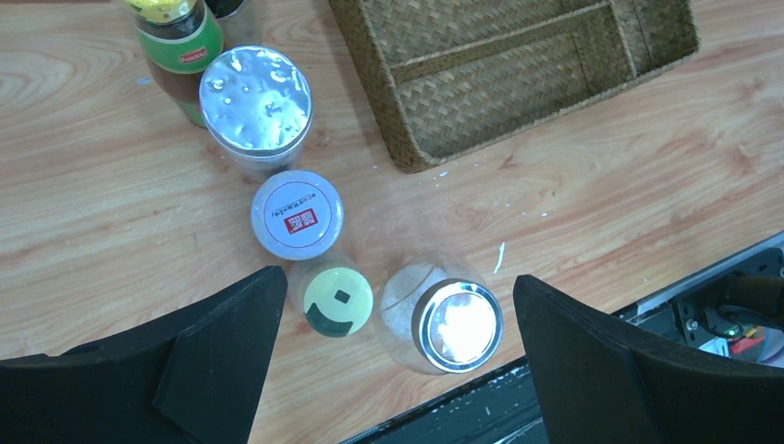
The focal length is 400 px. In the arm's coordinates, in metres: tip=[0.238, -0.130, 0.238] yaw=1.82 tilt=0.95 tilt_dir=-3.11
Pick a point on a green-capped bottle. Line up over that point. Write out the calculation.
Green-capped bottle: at (338, 299)
Going straight down, the gripper lands at: (342, 259)
Error right in the picture ≈ -0.004 m
Error up in the picture ≈ -0.026 m
Picture right, in the arm's axes = (cos(yaw), sin(yaw)) = (cos(1.82), sin(1.82)) = (-0.247, 0.969)
Picture up, in the arm's axes = (-sin(yaw), cos(yaw)) = (-0.969, -0.247)
Move = error right × picture right + error up × picture up = -0.004 × (-0.247, 0.969) + (-0.026) × (-0.969, -0.247) = (0.026, 0.003) m
Goal = tip + move = (0.238, -0.130) + (0.026, 0.003) = (0.264, -0.127) m
Distance to move = √(0.026² + 0.003²) = 0.026 m
Lined up before the move (within 0.02 m)? 0.026 ≥ 0.02, so no
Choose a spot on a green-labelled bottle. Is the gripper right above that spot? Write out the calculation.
Green-labelled bottle: at (176, 42)
Going straight down, the gripper lands at: (342, 259)
Error right in the picture ≈ -0.094 m
Error up in the picture ≈ 0.106 m
Picture right, in the arm's axes = (cos(yaw), sin(yaw)) = (cos(1.82), sin(1.82)) = (-0.247, 0.969)
Picture up, in the arm's axes = (-sin(yaw), cos(yaw)) = (-0.969, -0.247)
Move = error right × picture right + error up × picture up = -0.094 × (-0.247, 0.969) + 0.106 × (-0.969, -0.247) = (-0.079, -0.117) m
Goal = tip + move = (0.238, -0.130) + (-0.079, -0.117) = (0.159, -0.247) m
Distance to move = √((-0.079)² + (-0.117)²) = 0.141 m
Lined up (within 0.02 m)? 0.141 ≥ 0.02, so no
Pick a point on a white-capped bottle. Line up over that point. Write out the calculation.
White-capped bottle: at (298, 215)
Going straight down, the gripper lands at: (342, 259)
Error right in the picture ≈ -0.032 m
Error up in the picture ≈ 0.030 m
Picture right, in the arm's axes = (cos(yaw), sin(yaw)) = (cos(1.82), sin(1.82)) = (-0.247, 0.969)
Picture up, in the arm's axes = (-sin(yaw), cos(yaw)) = (-0.969, -0.247)
Move = error right × picture right + error up × picture up = -0.032 × (-0.247, 0.969) + 0.030 × (-0.969, -0.247) = (-0.021, -0.038) m
Goal = tip + move = (0.238, -0.130) + (-0.021, -0.038) = (0.217, -0.168) m
Distance to move = √((-0.021)² + (-0.038)²) = 0.043 m
Lined up before the move (within 0.02 m)? 0.043 ≥ 0.02, so no
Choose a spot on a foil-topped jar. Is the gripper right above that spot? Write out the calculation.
Foil-topped jar: at (256, 97)
Going straight down, the gripper lands at: (342, 259)
Error right in the picture ≈ -0.056 m
Error up in the picture ≈ 0.087 m
Picture right, in the arm's axes = (cos(yaw), sin(yaw)) = (cos(1.82), sin(1.82)) = (-0.247, 0.969)
Picture up, in the arm's axes = (-sin(yaw), cos(yaw)) = (-0.969, -0.247)
Move = error right × picture right + error up × picture up = -0.056 × (-0.247, 0.969) + 0.087 × (-0.969, -0.247) = (-0.070, -0.076) m
Goal = tip + move = (0.238, -0.130) + (-0.070, -0.076) = (0.168, -0.206) m
Distance to move = √((-0.070)² + (-0.076)²) = 0.103 m
Lined up (within 0.02 m)? 0.103 ≥ 0.02, so no
